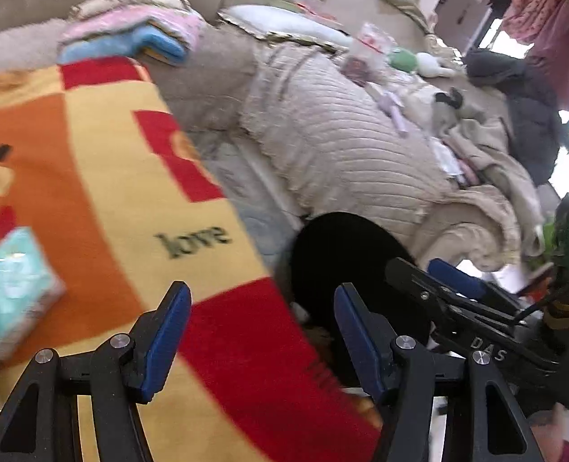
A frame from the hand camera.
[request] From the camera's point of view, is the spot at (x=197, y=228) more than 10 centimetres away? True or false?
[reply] true
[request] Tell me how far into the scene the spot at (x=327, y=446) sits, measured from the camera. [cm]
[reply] 14.7 centimetres
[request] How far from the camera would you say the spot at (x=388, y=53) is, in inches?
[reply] 37.0 inches
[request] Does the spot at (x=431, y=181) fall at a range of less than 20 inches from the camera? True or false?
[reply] false
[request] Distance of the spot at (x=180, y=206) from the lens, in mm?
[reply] 224 millimetres
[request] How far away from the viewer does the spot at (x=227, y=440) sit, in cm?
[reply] 12.7 centimetres
